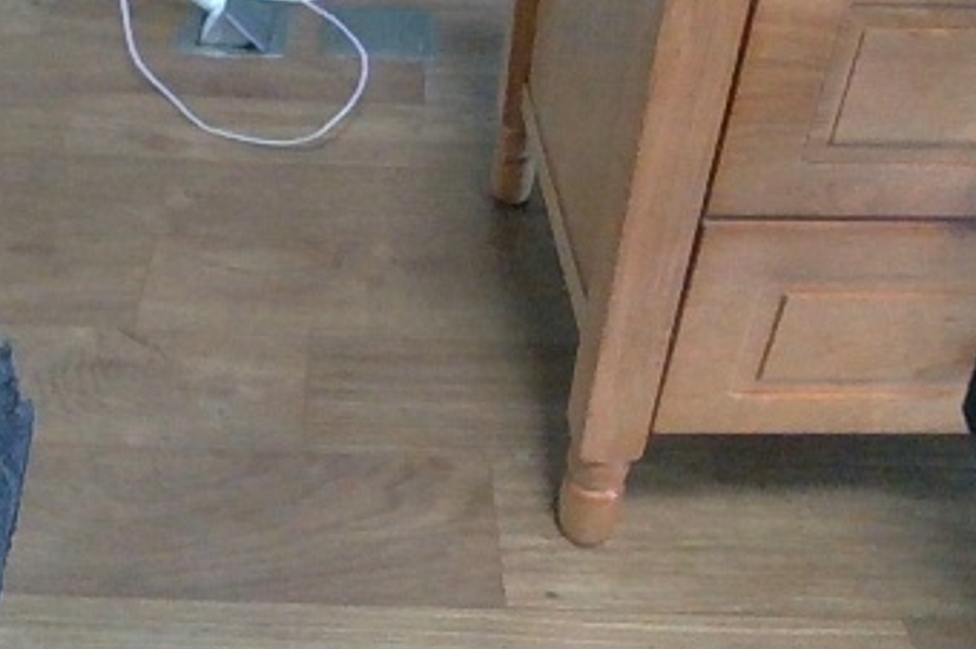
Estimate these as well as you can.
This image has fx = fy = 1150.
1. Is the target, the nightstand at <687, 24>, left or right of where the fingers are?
Easy: right.
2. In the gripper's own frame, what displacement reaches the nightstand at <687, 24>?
You'd move 12.1cm to the right, 11.6cm down and 35.2cm forward.
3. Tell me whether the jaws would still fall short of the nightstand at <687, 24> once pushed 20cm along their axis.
Yes.
